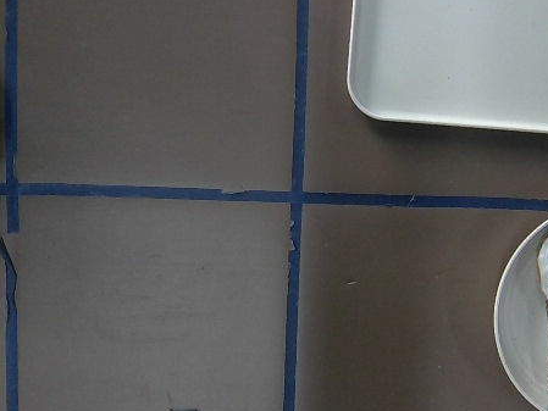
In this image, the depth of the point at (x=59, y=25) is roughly 0.494 m.
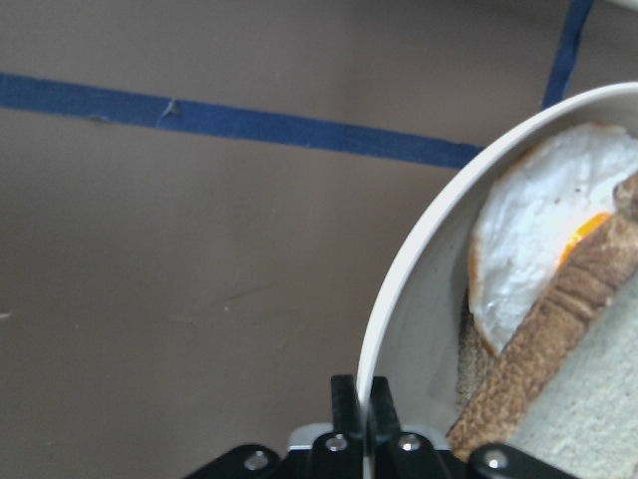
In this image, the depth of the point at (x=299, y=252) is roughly 0.193 m.
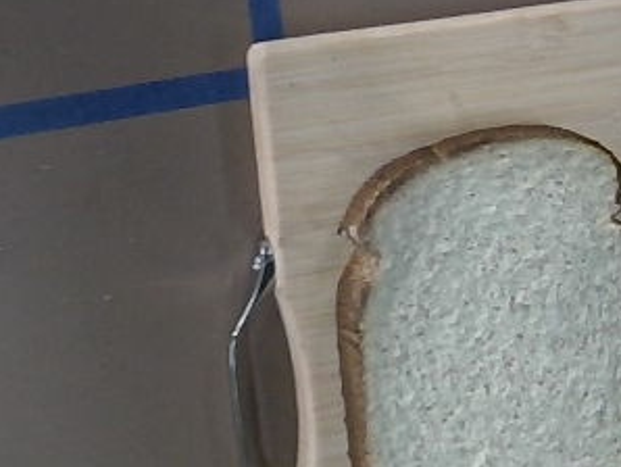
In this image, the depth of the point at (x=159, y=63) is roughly 0.298 m.
